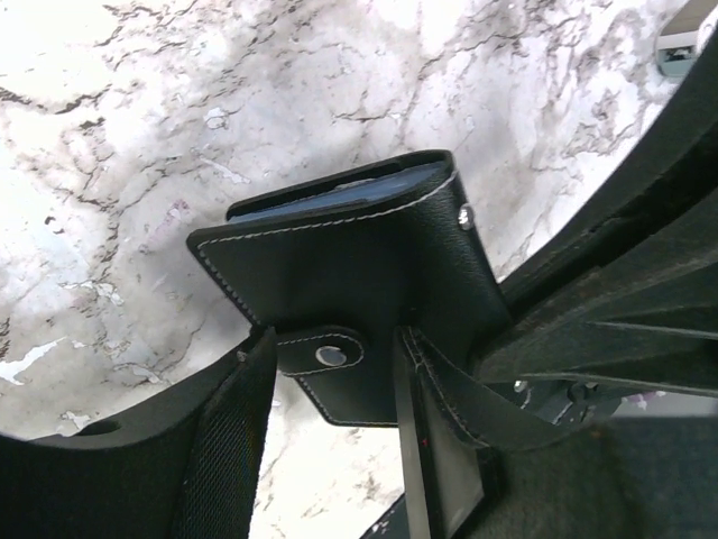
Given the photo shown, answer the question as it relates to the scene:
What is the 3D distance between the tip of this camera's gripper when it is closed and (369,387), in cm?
2.5

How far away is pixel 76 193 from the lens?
0.145 metres

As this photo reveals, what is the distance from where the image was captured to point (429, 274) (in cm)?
12.6

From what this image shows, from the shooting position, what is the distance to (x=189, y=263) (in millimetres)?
170

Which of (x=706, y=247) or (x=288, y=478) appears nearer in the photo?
(x=706, y=247)

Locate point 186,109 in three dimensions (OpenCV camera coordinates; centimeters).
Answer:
(-5.7, -5.2, 16.0)

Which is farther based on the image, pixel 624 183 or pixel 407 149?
pixel 407 149

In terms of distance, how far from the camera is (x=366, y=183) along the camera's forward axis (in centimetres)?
12.7

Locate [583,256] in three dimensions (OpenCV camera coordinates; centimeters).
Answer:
(6.4, -0.4, 13.8)

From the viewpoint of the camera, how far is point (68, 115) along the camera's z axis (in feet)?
0.460

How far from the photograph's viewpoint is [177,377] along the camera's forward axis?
175mm

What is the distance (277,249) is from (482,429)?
0.075m

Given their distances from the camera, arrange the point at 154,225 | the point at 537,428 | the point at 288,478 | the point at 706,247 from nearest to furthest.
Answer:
the point at 537,428
the point at 706,247
the point at 154,225
the point at 288,478

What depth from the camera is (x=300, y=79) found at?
0.598 feet

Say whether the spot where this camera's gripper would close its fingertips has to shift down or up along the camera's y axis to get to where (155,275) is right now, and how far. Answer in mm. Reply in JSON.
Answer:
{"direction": "up", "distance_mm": 18}

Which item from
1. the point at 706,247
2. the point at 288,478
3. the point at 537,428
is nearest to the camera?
the point at 537,428

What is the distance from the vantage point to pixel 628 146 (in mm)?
347

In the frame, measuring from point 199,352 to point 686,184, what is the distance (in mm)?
162

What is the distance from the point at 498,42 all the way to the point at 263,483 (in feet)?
0.778

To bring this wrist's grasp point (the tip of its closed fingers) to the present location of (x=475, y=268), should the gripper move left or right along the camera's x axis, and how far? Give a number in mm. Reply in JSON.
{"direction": "right", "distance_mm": 38}

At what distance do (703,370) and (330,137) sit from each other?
0.496 feet

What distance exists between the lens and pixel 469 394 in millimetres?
90

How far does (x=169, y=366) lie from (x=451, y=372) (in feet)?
0.369

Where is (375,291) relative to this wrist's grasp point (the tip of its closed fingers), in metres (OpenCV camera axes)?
(0.012, -0.015, -0.017)

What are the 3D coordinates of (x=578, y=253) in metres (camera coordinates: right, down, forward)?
(0.062, -0.005, 0.138)

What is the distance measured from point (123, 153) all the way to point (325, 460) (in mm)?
158

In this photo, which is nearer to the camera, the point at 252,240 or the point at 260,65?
the point at 252,240
